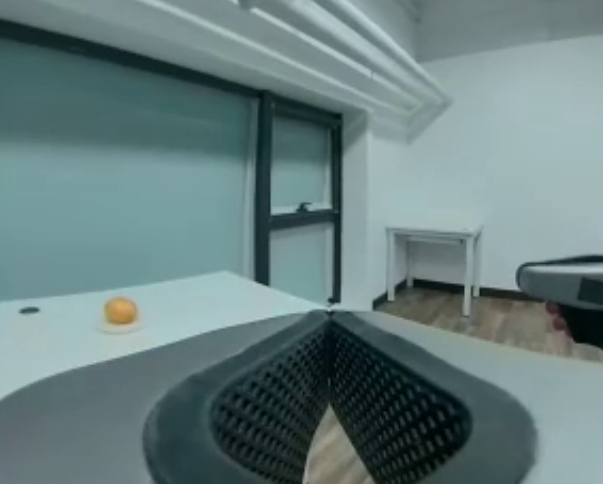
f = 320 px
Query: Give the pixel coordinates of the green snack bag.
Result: I don't see any green snack bag in this image.
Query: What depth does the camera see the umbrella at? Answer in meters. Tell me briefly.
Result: I'd need a view that shows the umbrella, and this one doesn't.
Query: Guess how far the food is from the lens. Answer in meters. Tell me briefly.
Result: It's about 0.88 meters away.
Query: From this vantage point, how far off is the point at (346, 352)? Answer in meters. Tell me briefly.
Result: The point at (346, 352) sits about 0.11 meters away.
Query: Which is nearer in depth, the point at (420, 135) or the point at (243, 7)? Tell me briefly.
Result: The point at (243, 7) is the nearer one.
